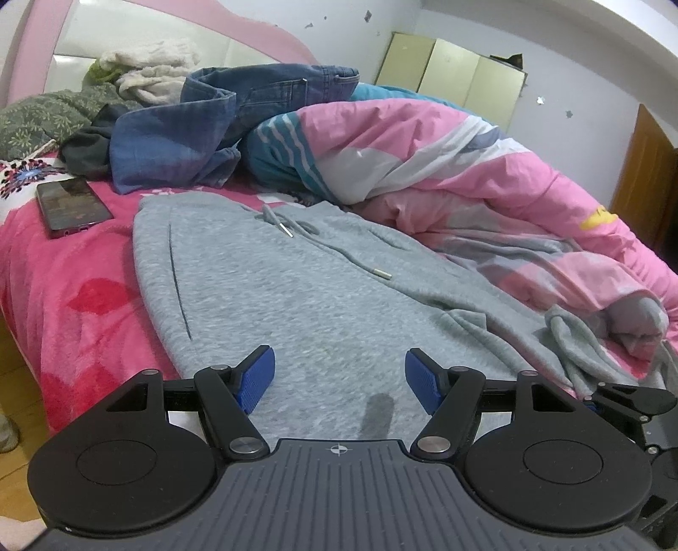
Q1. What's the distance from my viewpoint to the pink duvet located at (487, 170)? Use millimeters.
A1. 479 mm, roughly.

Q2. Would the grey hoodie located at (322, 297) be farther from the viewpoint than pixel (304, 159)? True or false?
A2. False.

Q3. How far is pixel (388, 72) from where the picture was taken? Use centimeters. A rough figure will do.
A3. It's 196 cm away.

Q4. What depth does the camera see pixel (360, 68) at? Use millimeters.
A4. Roughly 1790 mm from the viewpoint.

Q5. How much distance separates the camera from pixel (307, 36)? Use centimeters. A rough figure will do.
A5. Somewhere near 124 cm.

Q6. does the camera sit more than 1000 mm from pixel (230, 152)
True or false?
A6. False.

